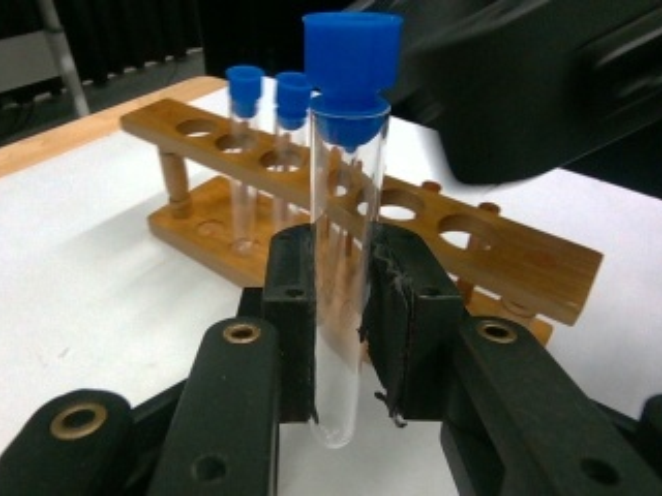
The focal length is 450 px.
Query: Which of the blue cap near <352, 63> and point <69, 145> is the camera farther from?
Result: point <69, 145>
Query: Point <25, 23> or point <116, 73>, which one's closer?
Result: Point <25, 23> is closer.
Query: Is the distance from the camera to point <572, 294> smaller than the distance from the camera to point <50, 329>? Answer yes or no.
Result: yes
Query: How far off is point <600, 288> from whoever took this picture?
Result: That's 0.280 m.
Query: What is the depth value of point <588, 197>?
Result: The depth is 0.354 m.
